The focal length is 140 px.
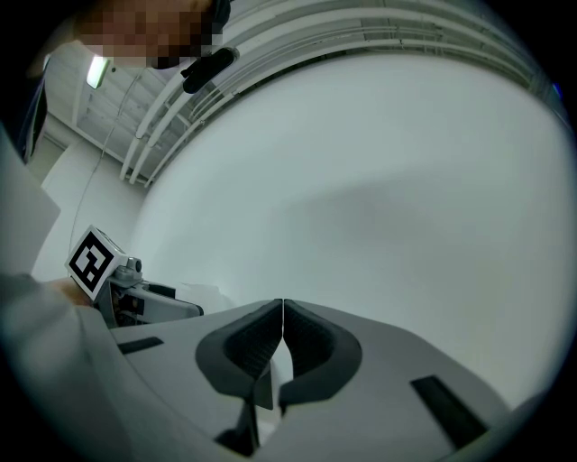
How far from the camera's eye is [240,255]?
0.717 ft

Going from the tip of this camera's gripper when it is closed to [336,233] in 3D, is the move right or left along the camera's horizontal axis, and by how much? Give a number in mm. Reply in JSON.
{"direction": "right", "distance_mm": 67}

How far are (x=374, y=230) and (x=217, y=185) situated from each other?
0.376m

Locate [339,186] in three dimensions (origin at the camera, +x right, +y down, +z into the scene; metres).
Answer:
(0.073, -0.065, 0.187)

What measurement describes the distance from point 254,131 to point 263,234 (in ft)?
1.253

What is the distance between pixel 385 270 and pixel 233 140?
1.909 feet

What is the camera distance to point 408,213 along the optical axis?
0.442ft

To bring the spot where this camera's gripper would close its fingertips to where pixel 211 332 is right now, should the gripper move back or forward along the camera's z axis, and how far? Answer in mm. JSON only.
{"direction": "back", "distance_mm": 56}

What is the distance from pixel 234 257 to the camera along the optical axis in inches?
8.75

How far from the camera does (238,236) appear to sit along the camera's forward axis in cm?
23.5

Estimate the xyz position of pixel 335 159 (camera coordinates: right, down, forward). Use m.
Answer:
(0.078, -0.120, 0.207)

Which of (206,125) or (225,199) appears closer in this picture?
(225,199)

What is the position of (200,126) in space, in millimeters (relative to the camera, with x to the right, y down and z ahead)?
(-824, -966, 952)

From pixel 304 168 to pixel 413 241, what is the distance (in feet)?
0.650

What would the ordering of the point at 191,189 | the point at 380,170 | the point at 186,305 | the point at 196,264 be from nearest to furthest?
the point at 186,305, the point at 380,170, the point at 196,264, the point at 191,189

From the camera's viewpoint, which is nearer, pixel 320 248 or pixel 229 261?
pixel 320 248

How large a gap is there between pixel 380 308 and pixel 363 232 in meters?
0.088

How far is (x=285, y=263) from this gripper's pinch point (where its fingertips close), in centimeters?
7.6

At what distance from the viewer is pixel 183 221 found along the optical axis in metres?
0.365

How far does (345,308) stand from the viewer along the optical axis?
133 millimetres

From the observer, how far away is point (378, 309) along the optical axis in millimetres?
118

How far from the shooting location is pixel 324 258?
0.534 ft

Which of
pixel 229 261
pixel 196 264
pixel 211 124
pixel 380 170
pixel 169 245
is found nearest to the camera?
pixel 380 170

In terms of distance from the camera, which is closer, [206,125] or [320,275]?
[320,275]

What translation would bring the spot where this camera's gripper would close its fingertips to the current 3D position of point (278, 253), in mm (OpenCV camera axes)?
(-9, -21, 85)

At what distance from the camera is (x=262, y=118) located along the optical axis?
1.343 ft

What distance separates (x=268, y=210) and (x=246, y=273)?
0.109m
